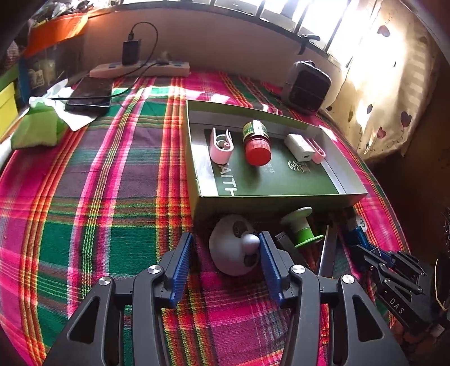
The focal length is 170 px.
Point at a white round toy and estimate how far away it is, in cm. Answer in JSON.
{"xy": [231, 248], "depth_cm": 11.0}
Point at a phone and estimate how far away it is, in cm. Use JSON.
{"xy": [90, 95], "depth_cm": 17.6}
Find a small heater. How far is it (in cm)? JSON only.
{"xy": [308, 84], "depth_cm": 32.9}
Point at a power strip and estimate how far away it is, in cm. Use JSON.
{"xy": [140, 70], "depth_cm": 29.0}
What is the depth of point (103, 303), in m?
0.047
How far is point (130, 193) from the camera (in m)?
0.134
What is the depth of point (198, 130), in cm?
20.8
